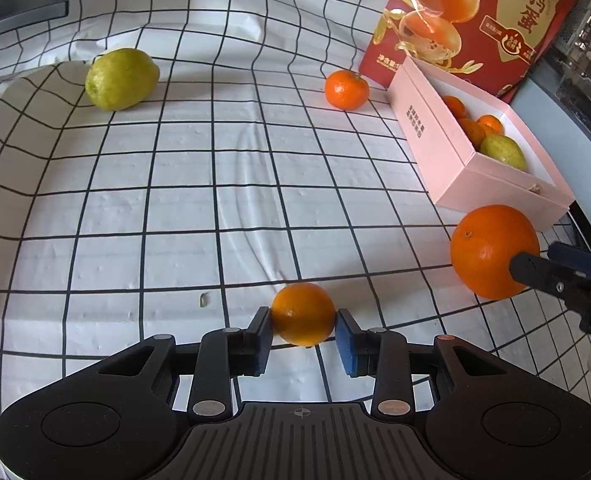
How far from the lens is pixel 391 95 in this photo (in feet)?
1.16

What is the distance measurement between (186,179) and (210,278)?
3.17 inches

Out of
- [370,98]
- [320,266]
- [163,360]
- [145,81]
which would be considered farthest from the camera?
[370,98]

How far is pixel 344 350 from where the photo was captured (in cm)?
11.5

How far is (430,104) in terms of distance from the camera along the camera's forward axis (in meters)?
0.28

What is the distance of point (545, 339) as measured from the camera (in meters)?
0.21

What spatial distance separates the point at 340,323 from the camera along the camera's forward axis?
0.13 m

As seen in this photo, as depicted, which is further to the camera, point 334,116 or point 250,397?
point 334,116

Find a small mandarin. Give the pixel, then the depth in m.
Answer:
[346, 89], 0.295 m

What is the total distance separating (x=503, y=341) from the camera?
7.89 inches

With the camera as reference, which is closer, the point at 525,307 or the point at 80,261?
the point at 80,261

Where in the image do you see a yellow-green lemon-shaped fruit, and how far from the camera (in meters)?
(121, 79), 0.204 meters

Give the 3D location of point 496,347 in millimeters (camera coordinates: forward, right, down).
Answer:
(196, 155, 83)

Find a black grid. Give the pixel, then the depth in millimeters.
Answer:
(181, 200), 201 millimeters

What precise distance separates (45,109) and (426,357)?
0.33 metres

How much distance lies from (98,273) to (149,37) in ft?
0.86

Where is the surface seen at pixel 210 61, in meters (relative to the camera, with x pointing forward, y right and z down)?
(0.301, -0.096, -0.199)

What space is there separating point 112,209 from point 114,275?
50 millimetres

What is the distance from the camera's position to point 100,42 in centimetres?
25.2

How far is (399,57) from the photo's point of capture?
1.163ft
